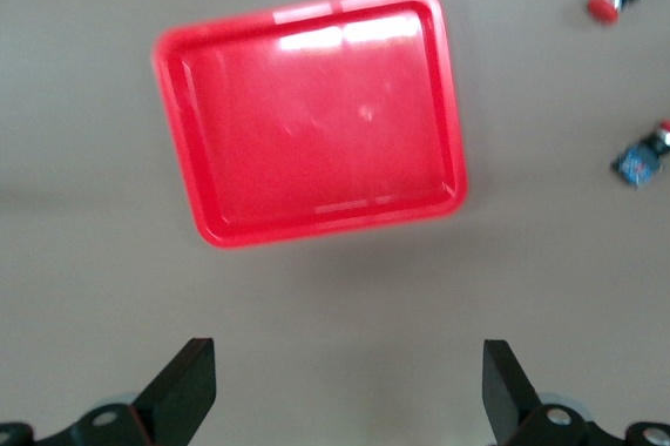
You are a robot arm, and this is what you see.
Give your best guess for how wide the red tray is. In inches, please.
13.1 in
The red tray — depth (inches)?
21.6 in
